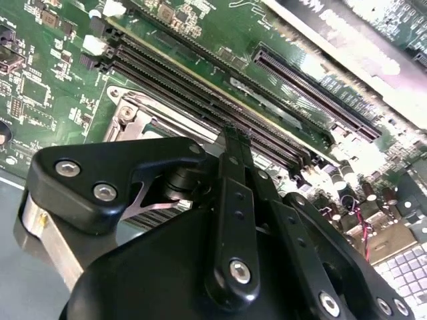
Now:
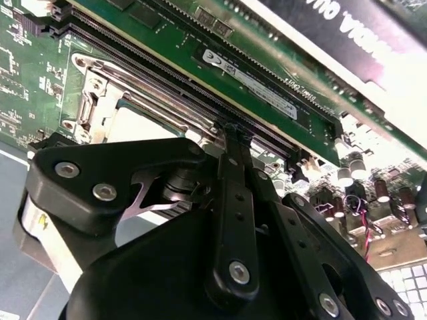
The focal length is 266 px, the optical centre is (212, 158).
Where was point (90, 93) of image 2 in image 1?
[119, 120]
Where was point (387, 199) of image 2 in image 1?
[375, 197]
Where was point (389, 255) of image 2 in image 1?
[383, 247]
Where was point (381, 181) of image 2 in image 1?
[367, 184]
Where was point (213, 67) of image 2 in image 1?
[239, 89]
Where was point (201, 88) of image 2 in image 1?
[220, 111]
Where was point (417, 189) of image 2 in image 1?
[395, 189]
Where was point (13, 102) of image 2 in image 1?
[38, 133]
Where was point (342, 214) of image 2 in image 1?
[339, 216]
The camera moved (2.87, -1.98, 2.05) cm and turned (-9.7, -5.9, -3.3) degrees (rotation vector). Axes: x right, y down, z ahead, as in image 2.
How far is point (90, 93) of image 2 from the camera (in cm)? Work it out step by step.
Match in image 1: (119, 120)
Lens distortion: small
Corrected for the turn = (119, 120) rotated by (9.7, 5.9, 3.3) degrees = (149, 70)
Disparity in x = 149 − 90 = 59 px
Pixels from centre = 149 − 212 = -63 px
Depth = (focal length × move right − pixels from centre × move ahead) / disparity = (266 × 2.87 − (-63) × 2.05) / 59 = (763.42 − (-129.15)) / 59 = 892.57 / 59 = 15.1 cm
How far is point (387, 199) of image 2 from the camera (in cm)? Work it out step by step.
Match in image 1: (375, 197)
Lens distortion: small
Corrected for the turn = (375, 197) rotated by (9.7, 5.9, 3.3) degrees = (411, 163)
Disparity in y = 163 − 199 = -36 px
Pixels from centre = 163 − 158 = 5 px
Depth = (focal length × move down − pixels from centre × move ahead) / disparity = (266 × (-1.98) − 5 × 2.05) / (-36) = (-526.68 − 10.25) / (-36) = -536.93 / (-36) = 14.9 cm
